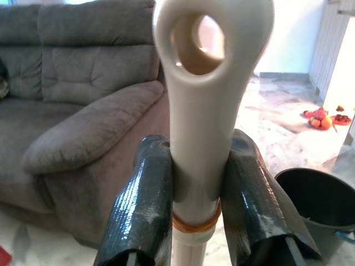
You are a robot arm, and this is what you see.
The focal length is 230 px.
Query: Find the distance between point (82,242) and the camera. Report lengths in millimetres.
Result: 908 mm
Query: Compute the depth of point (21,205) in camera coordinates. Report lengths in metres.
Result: 0.833 m
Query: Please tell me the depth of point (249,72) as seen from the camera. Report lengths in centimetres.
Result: 6.3 cm
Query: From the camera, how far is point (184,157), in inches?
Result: 2.9 in
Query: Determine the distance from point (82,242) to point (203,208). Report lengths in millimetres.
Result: 1003 mm
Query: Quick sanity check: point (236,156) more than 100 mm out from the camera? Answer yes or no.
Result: no
